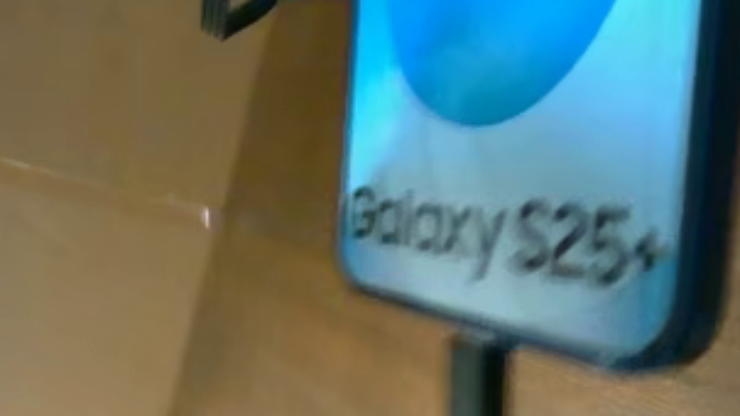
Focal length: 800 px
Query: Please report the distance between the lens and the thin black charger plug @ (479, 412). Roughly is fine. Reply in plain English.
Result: The thin black charger plug @ (479, 412) sits about 4in away.
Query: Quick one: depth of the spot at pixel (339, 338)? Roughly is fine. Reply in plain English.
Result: Estimated at 24in.
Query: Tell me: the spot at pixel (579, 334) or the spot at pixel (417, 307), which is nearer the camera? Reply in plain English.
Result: The spot at pixel (579, 334) is the nearer one.
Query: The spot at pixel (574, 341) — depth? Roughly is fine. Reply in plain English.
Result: The spot at pixel (574, 341) sits about 4in away.
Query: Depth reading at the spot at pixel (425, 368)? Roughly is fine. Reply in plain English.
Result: It's about 20in away.
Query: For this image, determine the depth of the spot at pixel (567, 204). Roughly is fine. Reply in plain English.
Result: Estimated at 4in.
